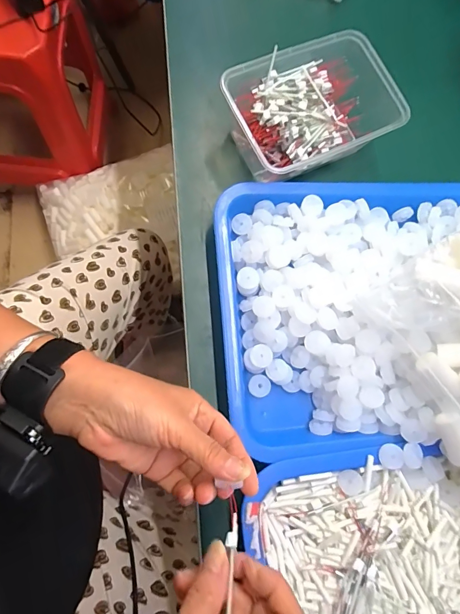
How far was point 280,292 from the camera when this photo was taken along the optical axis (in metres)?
0.357

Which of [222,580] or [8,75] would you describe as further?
[8,75]

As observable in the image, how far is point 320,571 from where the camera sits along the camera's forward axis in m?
0.321

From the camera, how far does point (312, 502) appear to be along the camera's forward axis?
1.107 feet

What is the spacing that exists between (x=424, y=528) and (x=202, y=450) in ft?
0.737

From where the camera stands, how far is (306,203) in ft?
1.268

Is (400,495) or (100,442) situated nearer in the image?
(100,442)

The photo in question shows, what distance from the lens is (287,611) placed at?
21.9 centimetres

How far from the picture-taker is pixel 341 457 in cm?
33.5

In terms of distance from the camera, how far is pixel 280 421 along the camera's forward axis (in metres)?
0.361

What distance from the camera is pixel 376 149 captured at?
0.571 metres

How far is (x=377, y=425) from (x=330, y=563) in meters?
0.123

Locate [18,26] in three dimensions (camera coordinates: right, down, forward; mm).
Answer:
(-398, -526, 712)

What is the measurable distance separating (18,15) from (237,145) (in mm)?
642

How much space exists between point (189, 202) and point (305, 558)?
13.82 inches

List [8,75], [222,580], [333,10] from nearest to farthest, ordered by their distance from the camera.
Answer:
[222,580] → [333,10] → [8,75]

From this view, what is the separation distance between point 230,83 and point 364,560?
443 mm

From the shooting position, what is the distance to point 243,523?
1.010 ft

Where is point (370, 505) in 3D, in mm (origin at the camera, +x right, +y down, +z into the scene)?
(121, 172, 333)

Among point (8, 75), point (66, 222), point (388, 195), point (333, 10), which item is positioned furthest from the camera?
point (66, 222)

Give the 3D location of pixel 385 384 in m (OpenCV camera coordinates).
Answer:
(0.141, 0.071, 0.354)

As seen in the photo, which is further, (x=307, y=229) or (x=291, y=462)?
(x=307, y=229)

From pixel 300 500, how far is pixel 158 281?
431 millimetres
